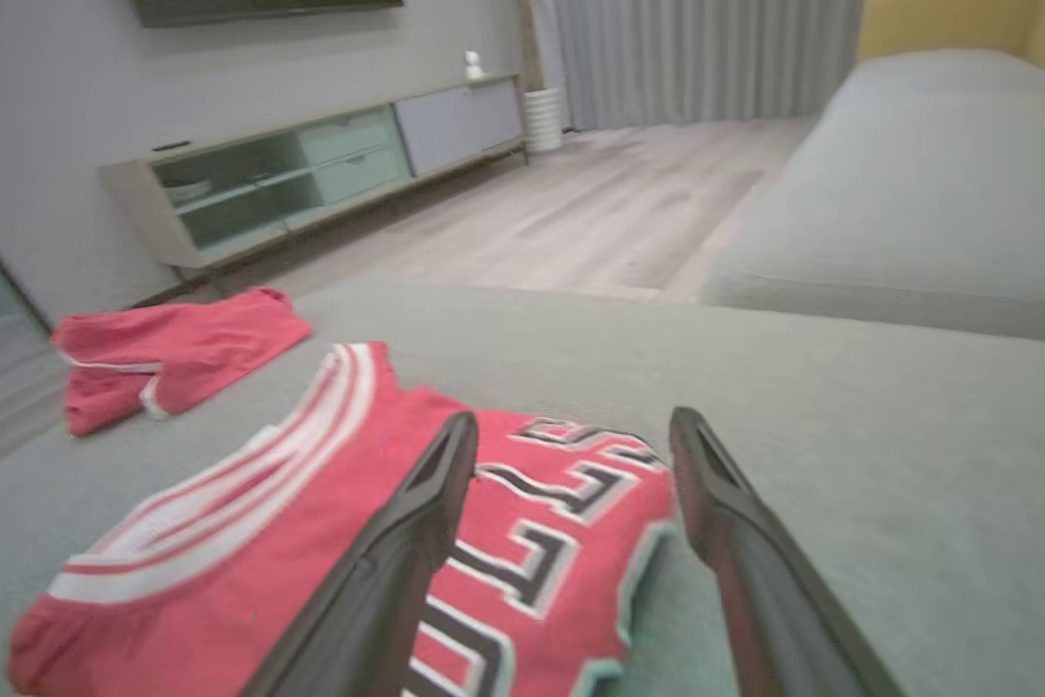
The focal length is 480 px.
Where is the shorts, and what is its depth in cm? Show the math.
Position in the image: (159, 353)
Opposite edges: (69, 377), (305, 337)
Apparent size = sqrt((305 - 69)^2 + (377 - 337)^2) = 239 px
Real size: about 18.0 cm
Depth = focal length * real size / apparent size = 480 * 18.0 / 239 = 36.2 cm
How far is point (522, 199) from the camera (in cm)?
221.6
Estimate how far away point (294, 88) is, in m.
2.02
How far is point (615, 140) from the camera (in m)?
3.16
